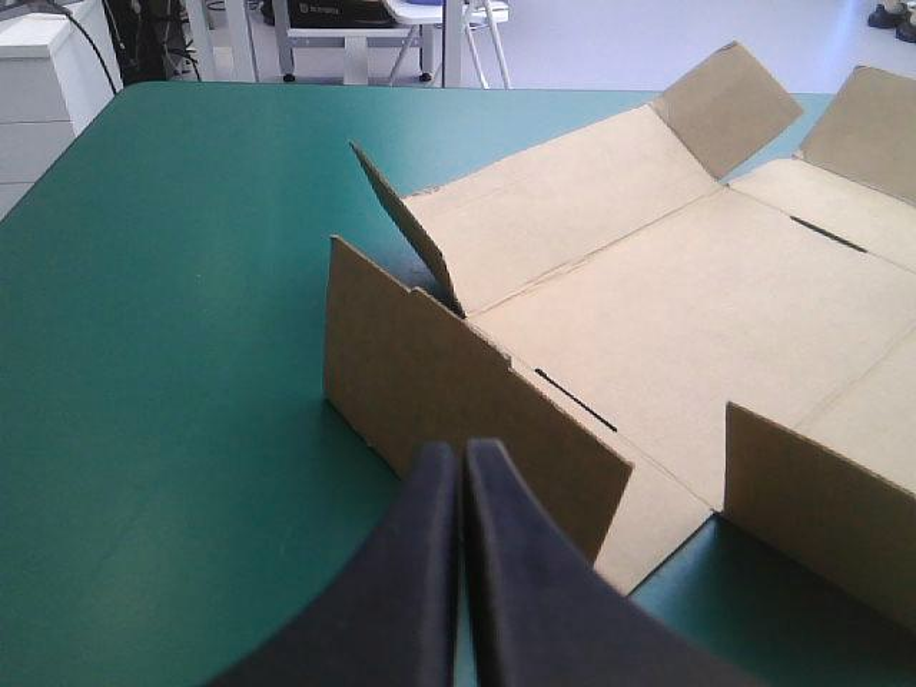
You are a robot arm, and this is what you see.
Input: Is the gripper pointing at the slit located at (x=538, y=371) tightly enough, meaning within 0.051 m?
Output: nope
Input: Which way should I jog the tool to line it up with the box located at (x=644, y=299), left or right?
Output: right
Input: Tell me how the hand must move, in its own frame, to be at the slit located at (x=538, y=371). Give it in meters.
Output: right by 0.051; down by 0.109; forward by 0.271
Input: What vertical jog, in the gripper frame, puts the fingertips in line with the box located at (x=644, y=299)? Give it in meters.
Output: down by 0.090
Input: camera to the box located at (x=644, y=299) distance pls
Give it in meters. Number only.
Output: 0.471
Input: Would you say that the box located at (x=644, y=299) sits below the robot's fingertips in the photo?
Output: nope
